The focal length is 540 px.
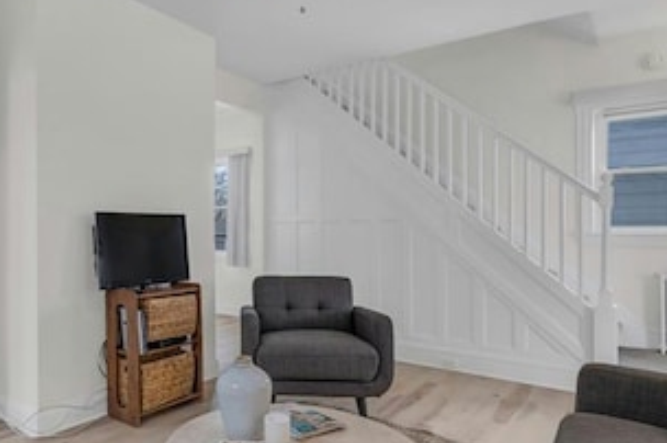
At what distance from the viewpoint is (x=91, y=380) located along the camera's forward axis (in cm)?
295

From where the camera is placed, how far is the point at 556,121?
18.0 ft

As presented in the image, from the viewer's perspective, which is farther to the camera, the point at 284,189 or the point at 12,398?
the point at 284,189

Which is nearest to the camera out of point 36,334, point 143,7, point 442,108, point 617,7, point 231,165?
point 36,334

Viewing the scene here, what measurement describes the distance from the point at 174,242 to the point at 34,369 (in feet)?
3.81

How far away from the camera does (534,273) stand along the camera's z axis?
14.0ft

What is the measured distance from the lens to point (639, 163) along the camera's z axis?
17.6 ft

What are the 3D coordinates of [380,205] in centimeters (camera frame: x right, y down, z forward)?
(33, -14, 487)

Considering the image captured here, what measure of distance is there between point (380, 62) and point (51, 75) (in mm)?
3083

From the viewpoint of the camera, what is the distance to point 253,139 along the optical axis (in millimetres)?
6097

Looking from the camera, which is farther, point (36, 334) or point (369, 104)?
point (369, 104)

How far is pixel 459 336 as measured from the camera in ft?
14.7

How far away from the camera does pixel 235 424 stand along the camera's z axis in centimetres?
174

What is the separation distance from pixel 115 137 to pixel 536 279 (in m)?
3.10

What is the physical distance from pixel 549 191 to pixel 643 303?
1.18 metres

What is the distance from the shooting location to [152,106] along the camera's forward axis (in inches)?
135

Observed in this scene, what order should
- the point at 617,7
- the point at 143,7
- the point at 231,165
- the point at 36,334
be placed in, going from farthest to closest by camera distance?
the point at 231,165, the point at 617,7, the point at 143,7, the point at 36,334

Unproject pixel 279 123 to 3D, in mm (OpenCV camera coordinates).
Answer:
(-598, -970, 5397)

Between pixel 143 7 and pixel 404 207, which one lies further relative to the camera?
pixel 404 207

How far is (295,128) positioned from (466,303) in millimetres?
2232

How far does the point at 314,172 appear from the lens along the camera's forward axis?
5.19 m

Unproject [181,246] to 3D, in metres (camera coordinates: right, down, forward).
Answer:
(-1.04, 0.17, 3.45)

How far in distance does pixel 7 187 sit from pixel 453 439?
283 centimetres
